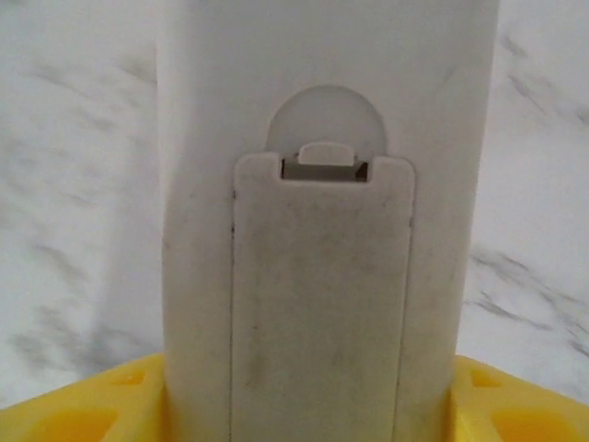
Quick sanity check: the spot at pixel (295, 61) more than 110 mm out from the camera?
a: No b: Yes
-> a
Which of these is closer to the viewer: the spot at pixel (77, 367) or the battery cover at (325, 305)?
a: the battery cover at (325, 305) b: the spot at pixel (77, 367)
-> a
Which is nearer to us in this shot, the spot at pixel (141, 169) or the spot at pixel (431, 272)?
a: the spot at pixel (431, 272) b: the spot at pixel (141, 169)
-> a
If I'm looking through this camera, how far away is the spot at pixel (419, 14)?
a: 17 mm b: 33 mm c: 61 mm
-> c
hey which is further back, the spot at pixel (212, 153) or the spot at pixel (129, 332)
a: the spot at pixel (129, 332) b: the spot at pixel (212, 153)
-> a
